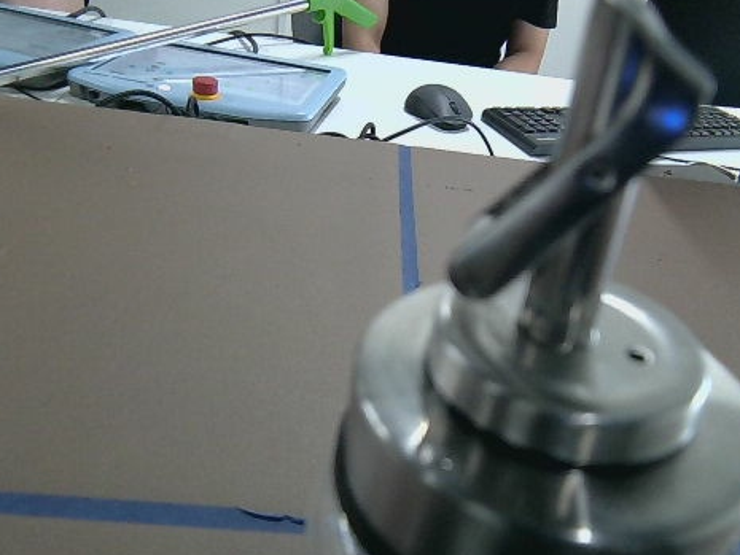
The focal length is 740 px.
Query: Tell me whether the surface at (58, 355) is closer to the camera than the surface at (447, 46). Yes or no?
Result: yes
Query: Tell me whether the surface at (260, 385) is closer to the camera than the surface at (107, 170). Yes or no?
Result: yes
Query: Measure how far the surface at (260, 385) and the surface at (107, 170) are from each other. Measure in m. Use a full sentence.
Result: Measured point to point, the surface at (260, 385) and the surface at (107, 170) are 0.245m apart.
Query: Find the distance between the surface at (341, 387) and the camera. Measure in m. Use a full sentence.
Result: In camera coordinates, the surface at (341, 387) has a depth of 0.340m.
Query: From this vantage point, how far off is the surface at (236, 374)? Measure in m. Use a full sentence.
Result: Along the camera's viewing axis, the surface at (236, 374) is 0.340m out.
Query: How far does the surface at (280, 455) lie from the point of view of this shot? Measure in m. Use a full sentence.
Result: The depth of the surface at (280, 455) is 0.300m.
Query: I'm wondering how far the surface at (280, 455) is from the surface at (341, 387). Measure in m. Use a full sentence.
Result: The 3D distance between the surface at (341, 387) and the surface at (280, 455) comes to 0.052m.
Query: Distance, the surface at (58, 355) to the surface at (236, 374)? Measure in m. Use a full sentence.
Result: The surface at (58, 355) and the surface at (236, 374) are 0.079m apart.
